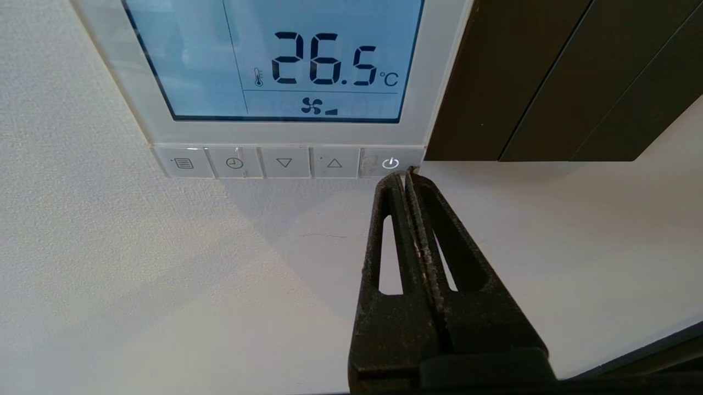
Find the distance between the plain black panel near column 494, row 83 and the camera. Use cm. 9.8 cm.
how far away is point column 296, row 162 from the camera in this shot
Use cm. Maybe 10.9 cm.
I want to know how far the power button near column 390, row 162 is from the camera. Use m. It's 0.112 m away.
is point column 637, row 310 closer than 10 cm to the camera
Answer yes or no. no
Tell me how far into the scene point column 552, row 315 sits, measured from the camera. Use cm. That's 28.1 cm.
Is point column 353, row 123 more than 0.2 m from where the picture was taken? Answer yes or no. no
